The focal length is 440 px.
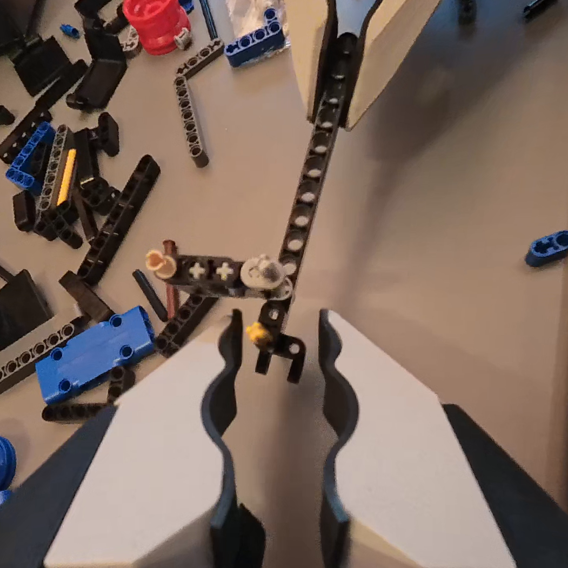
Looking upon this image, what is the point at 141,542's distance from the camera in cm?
5.9

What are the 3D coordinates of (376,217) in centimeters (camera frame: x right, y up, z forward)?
(3.9, 2.5, 19.3)

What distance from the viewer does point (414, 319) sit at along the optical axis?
16.8 centimetres

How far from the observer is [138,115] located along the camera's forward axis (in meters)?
0.260

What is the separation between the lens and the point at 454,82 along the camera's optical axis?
21.3cm

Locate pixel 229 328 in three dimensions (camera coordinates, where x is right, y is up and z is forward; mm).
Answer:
(-15, -14, 121)

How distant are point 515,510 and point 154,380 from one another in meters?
0.077

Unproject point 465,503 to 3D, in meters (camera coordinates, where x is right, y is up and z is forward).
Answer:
(0.030, -0.037, 0.066)

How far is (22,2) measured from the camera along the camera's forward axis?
0.310 m

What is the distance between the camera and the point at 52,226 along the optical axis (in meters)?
0.229

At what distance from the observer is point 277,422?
162mm

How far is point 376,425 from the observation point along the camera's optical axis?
0.084 metres

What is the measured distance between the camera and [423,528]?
62mm
